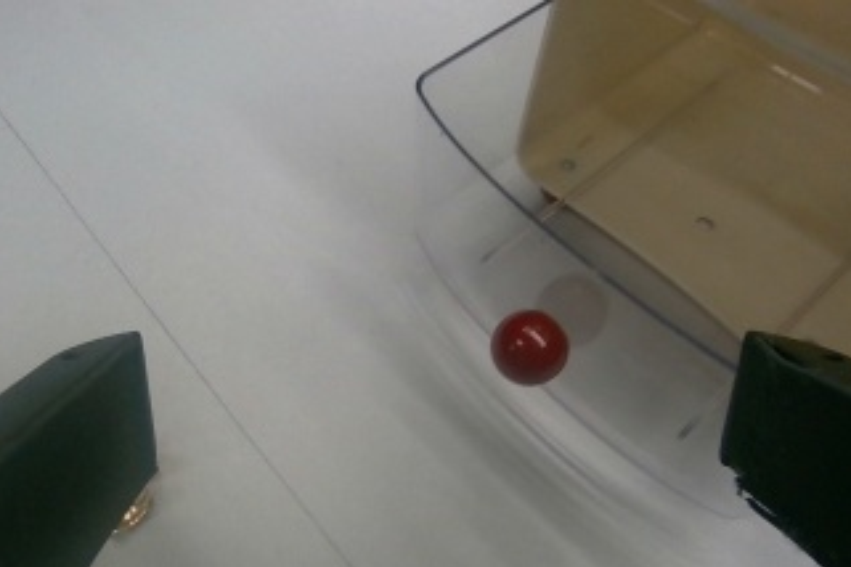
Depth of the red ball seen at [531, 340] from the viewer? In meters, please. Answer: 0.129 m
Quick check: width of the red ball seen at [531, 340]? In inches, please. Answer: 0.7 in
